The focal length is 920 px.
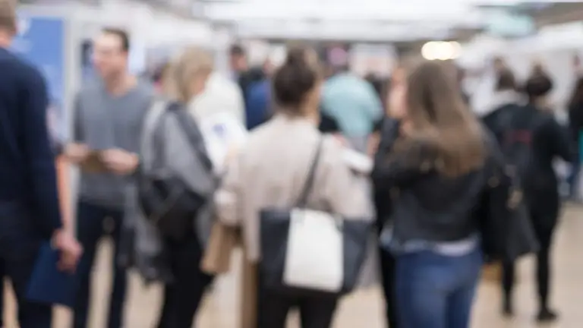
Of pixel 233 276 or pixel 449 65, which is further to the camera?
pixel 233 276

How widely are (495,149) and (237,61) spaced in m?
4.82

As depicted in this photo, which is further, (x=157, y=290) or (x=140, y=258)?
(x=157, y=290)

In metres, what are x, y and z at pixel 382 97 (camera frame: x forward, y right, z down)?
(8.84, 0.87, -0.64)

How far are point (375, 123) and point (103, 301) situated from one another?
219cm

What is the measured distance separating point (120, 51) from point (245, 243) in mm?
1367

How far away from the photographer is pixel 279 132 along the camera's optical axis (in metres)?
3.17

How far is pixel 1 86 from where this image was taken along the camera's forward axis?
2902 mm

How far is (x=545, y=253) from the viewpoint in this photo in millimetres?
5660

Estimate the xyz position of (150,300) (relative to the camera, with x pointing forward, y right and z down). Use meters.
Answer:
(6.04, -0.92, 0.89)

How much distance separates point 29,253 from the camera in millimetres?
3000

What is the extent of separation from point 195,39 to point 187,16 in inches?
112

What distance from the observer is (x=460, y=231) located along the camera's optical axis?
319 centimetres

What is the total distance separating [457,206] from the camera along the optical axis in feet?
10.3

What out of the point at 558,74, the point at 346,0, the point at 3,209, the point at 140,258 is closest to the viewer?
the point at 3,209

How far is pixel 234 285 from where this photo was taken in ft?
22.0

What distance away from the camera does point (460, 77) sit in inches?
142

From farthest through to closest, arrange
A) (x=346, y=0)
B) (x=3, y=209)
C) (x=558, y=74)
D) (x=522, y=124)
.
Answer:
(x=346, y=0) → (x=558, y=74) → (x=522, y=124) → (x=3, y=209)

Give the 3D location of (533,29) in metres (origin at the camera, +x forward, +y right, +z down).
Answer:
(16.62, 4.35, -2.42)

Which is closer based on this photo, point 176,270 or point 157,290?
point 176,270

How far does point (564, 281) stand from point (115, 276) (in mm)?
3967

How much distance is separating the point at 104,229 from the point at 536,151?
8.83 ft

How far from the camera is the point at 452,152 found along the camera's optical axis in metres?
3.03
